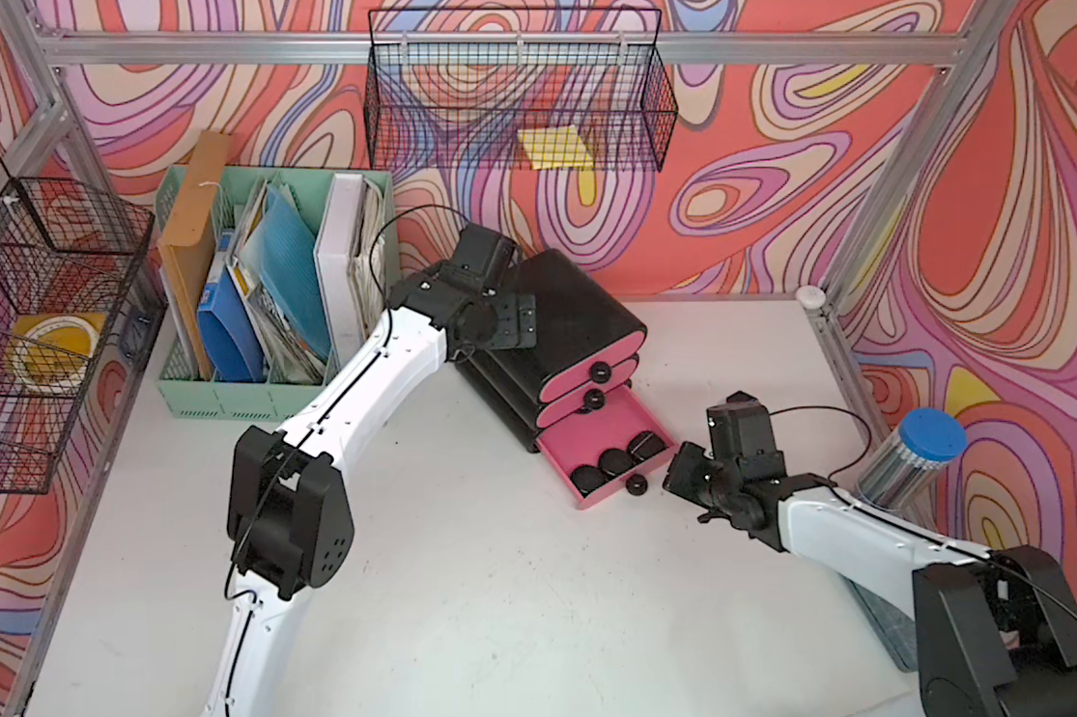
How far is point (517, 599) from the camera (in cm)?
89.7
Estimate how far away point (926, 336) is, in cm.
102.0
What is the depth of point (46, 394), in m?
0.764
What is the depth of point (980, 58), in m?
0.903
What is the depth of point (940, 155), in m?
0.988
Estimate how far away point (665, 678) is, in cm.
84.4
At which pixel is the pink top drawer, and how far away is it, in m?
(600, 370), 0.929 m
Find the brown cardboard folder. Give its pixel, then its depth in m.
(188, 254), 0.823 m
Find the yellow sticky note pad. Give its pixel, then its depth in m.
(558, 147), 0.930 m
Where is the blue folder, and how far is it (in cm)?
(232, 340), 94.9 cm
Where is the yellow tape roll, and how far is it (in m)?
(50, 351), 0.711 m
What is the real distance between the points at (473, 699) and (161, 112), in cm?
87.7
